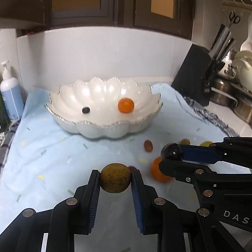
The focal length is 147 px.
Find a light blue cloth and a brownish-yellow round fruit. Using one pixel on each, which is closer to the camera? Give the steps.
Light blue cloth: at (50, 156), depth ≈ 27.2 cm
Brownish-yellow round fruit: at (115, 177), depth ≈ 11.0 cm
Comparison: 11.0 < 27.2
Closer to the camera: brownish-yellow round fruit
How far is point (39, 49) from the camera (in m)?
0.339
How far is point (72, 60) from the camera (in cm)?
40.8
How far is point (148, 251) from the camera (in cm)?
14.5
